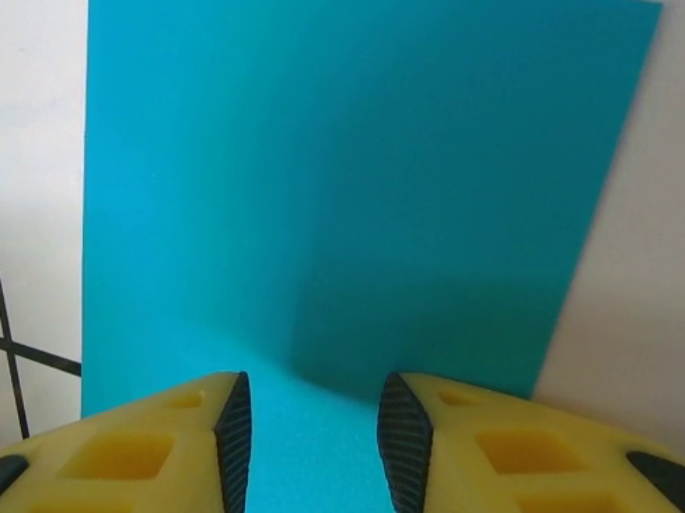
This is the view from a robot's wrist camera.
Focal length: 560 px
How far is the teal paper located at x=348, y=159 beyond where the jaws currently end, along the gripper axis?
0.012 m
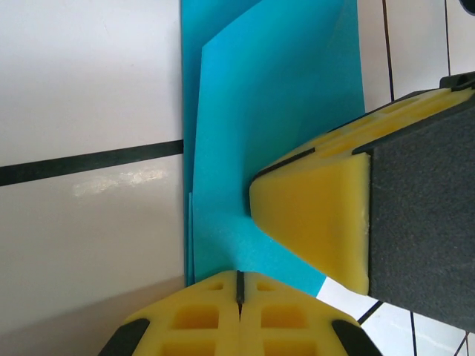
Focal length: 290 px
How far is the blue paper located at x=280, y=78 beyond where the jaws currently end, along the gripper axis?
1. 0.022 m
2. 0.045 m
2.
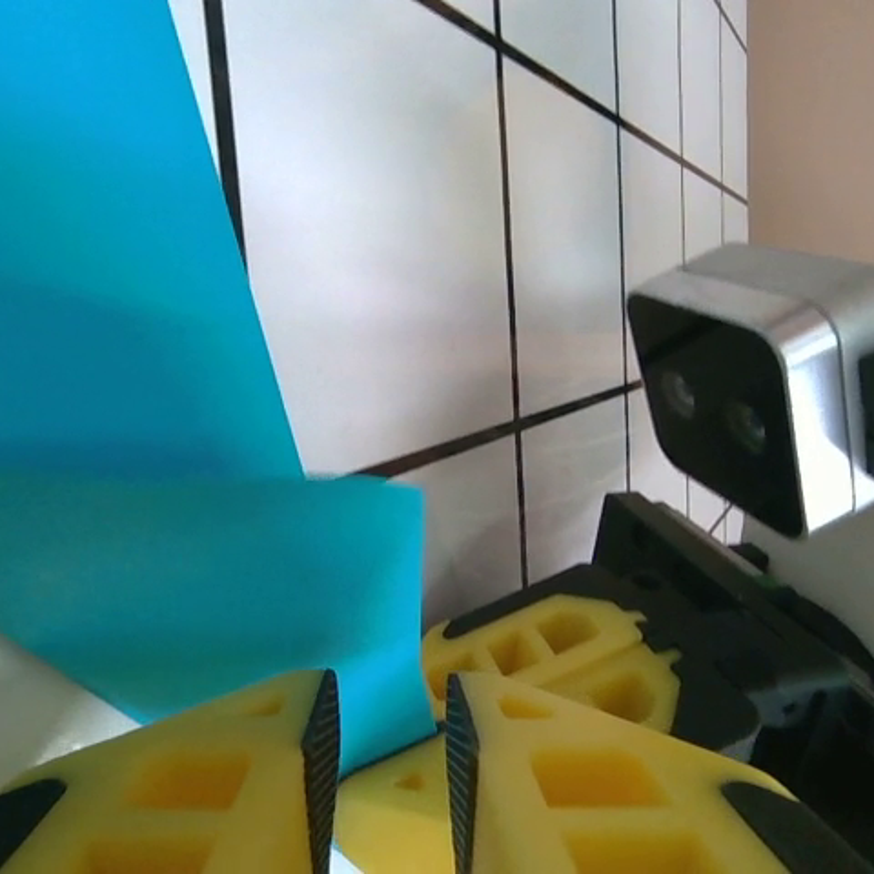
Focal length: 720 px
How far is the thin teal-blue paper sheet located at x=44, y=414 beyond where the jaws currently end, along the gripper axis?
0.010 m
